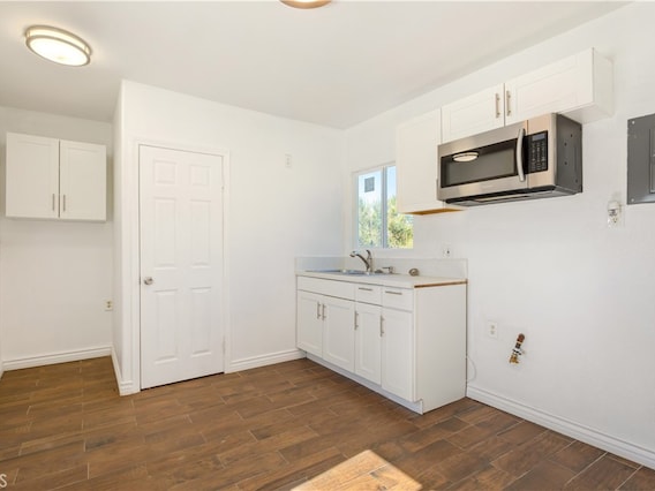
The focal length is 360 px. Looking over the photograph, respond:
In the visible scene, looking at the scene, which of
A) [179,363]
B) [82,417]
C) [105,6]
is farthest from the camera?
[179,363]

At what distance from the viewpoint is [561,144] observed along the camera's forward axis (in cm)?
214

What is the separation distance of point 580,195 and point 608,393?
118cm

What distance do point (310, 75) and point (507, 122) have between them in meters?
1.50

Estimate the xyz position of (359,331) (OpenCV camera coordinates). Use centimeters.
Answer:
(26, 71, 302)

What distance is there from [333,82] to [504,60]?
128cm

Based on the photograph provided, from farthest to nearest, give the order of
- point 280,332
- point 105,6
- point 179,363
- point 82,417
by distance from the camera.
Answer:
point 280,332
point 179,363
point 82,417
point 105,6

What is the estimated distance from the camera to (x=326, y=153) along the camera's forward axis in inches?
164

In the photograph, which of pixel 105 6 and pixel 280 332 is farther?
pixel 280 332

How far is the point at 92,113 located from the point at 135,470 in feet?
11.1

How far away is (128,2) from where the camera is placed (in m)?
1.99

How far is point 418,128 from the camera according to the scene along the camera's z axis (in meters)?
2.93

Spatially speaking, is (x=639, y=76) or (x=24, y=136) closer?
(x=639, y=76)

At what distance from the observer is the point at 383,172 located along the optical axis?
12.6ft

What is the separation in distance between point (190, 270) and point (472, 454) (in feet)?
8.33

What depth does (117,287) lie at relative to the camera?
11.2 ft

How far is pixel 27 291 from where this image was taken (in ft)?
11.6

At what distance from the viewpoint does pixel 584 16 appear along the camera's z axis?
2.23 metres

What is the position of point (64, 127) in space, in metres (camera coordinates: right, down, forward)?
(-2.78, -1.25, 3.70)

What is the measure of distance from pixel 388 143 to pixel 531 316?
2047 mm

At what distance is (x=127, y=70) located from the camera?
275 cm

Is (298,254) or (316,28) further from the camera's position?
(298,254)

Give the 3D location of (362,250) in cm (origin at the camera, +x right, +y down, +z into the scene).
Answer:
(38, 6, 403)
